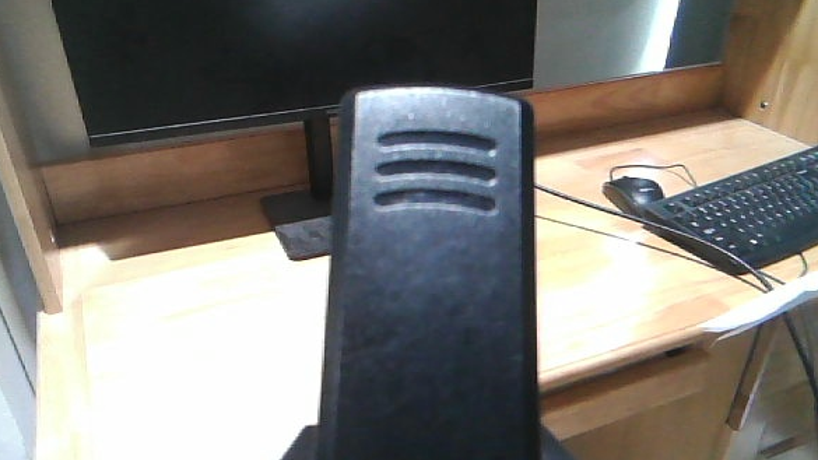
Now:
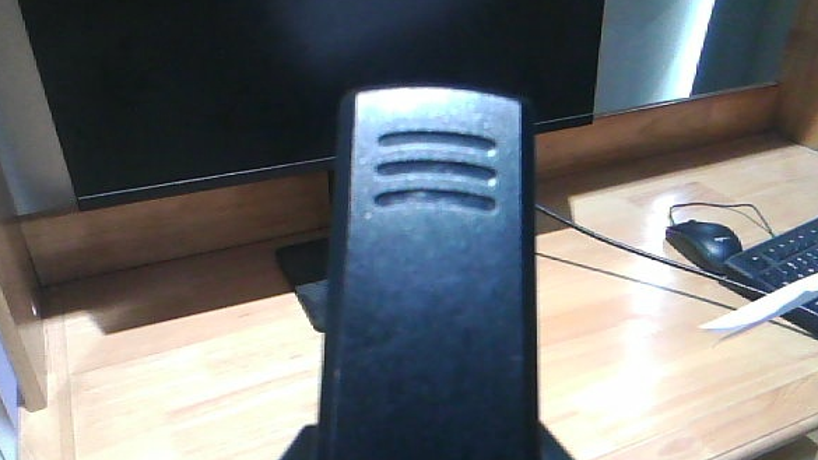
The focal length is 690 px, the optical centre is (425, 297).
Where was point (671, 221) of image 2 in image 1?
[610, 178]
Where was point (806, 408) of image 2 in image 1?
[694, 318]
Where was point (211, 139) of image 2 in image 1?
[200, 90]
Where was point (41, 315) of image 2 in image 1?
[58, 246]
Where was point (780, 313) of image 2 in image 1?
[685, 247]
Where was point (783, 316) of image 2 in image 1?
[687, 249]
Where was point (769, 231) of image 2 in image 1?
[694, 185]
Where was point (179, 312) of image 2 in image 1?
[175, 245]
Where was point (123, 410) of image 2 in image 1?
[126, 314]
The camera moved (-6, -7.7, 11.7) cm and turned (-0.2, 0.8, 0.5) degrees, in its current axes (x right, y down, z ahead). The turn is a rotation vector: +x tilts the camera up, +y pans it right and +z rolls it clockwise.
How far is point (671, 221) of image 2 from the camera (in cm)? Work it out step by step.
Same point in image 1: (610, 178)
Lens distortion: small
Corrected for the turn = (610, 178) rotated by (0.2, -0.8, -0.5) degrees = (599, 174)
Parallax in x = 599 - 671 = -72 px
Pixels from centre = 599 - 425 = 174 px
Depth = (focal length * move right - pixels from centre * move ahead) / parallax = (690 * (-6) - 174 * 11.7) / (-72) = (-4140 - 2035.8) / (-72) = -6175.8 / (-72) = 85.8 cm
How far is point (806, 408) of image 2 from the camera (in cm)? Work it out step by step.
Same point in image 1: (694, 318)
Lens distortion: small
Corrected for the turn = (694, 318) rotated by (0.2, -0.8, -0.5) degrees = (683, 313)
Parallax in x = 683 - 806 = -123 px
Pixels from centre = 683 - 425 = 258 px
Depth = (focal length * move right - pixels from centre * move ahead) / parallax = (690 * (-6) - 258 * 11.7) / (-123) = (-4140 - 3018.6) / (-123) = -7158.6 / (-123) = 58.2 cm
